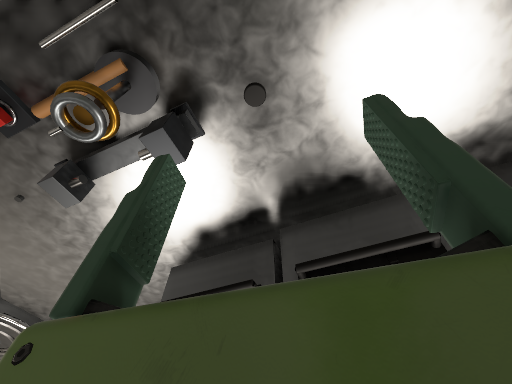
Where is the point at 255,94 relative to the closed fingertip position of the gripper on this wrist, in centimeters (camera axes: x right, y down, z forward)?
(-0.6, -21.3, 49.6)

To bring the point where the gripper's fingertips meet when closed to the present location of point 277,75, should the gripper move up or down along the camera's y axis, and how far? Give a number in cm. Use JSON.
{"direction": "up", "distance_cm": 26.6}

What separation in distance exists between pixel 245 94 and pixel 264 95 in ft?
0.153

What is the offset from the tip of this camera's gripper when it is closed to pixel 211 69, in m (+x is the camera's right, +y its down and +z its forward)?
(-0.115, -0.278, 0.504)

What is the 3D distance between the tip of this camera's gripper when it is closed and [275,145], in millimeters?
643

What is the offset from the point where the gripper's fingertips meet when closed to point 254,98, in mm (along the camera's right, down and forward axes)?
(-8, -206, 502)

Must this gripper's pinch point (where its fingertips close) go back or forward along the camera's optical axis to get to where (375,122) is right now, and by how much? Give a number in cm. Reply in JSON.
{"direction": "back", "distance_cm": 3.1}

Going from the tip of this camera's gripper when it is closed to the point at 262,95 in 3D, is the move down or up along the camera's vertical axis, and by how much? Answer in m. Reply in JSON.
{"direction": "up", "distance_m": 0.211}

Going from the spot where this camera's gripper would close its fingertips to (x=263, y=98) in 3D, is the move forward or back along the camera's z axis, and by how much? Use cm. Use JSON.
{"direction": "forward", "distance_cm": 50.2}

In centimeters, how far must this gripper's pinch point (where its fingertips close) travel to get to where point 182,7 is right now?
59.4

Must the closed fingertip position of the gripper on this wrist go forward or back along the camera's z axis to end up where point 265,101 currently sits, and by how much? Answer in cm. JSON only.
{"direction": "forward", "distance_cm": 55.1}

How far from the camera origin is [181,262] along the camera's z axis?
1124 mm

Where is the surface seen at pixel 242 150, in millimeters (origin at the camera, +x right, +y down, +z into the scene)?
(-41, -125, 786)

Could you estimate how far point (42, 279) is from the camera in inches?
47.96

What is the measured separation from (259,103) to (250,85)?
0.048m

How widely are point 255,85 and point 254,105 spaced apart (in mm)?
48

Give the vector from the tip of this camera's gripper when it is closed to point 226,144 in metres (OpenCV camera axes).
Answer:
(-0.092, -0.115, 0.631)

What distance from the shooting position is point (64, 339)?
0.054m

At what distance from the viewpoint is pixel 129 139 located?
0.731m

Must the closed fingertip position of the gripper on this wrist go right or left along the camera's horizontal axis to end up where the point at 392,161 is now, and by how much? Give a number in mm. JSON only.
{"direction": "right", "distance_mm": 50}
